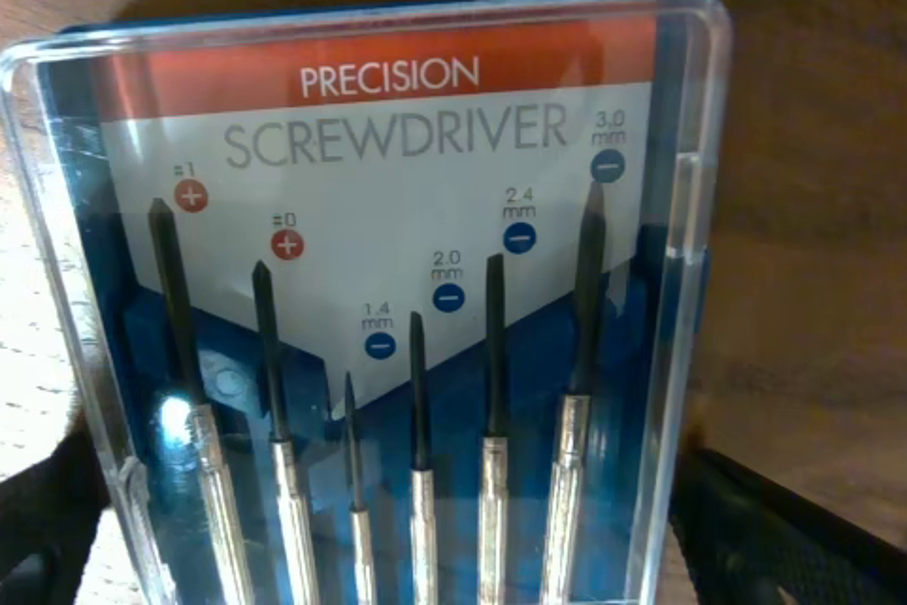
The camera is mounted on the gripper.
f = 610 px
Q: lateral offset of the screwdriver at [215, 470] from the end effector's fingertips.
Roughly 2.3 cm left for the screwdriver at [215, 470].

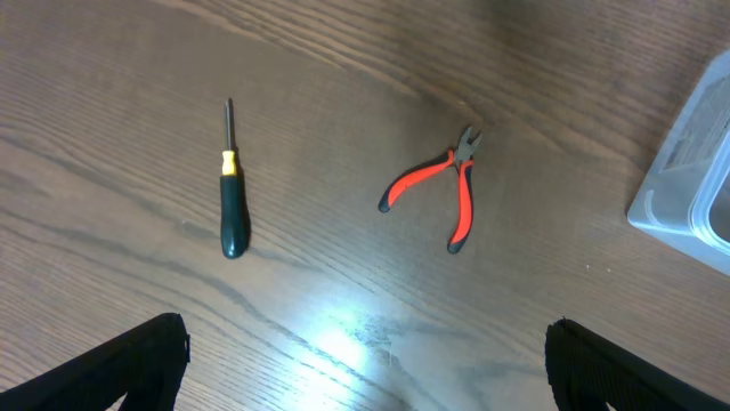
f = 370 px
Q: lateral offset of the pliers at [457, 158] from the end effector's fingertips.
Roughly 8.0 cm right for the pliers at [457, 158].

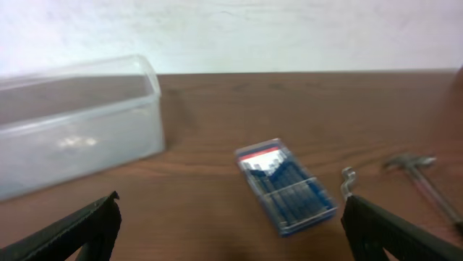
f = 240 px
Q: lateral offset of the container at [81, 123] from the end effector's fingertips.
Roughly 17.1 cm left for the container at [81, 123].

